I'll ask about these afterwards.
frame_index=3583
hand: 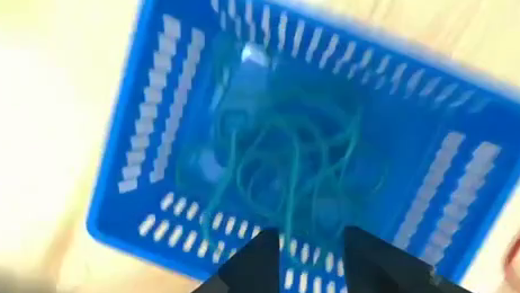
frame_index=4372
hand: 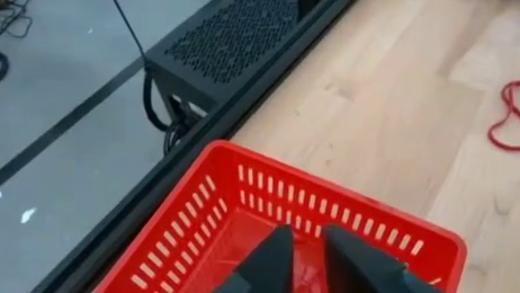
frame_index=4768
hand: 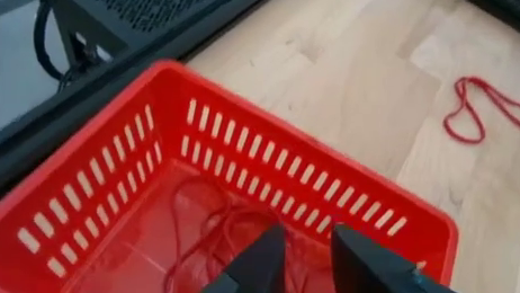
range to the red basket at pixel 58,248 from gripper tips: 4 inches
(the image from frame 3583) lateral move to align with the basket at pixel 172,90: 2 inches left
